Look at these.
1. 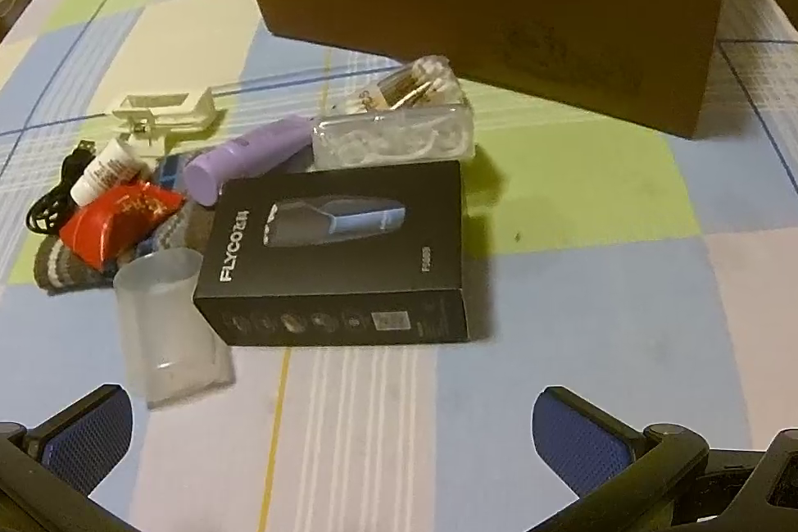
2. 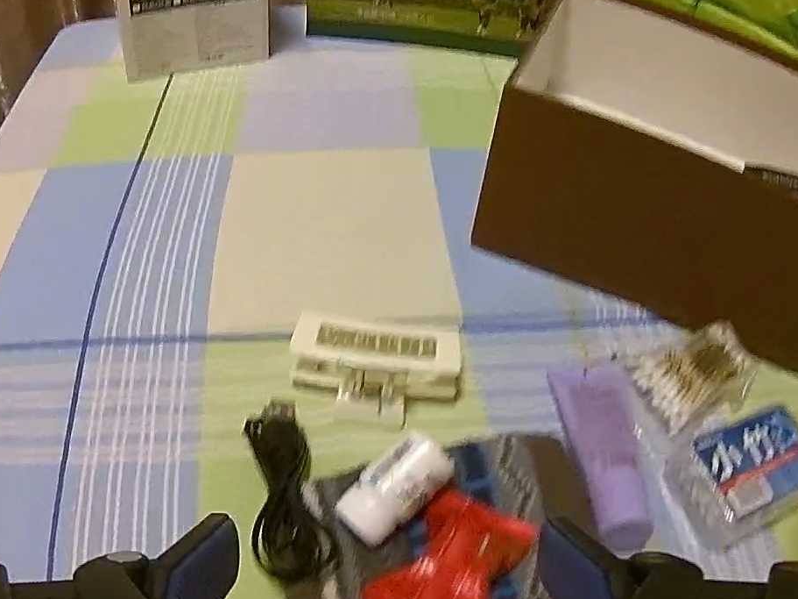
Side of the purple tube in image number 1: left.
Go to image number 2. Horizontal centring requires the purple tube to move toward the left.
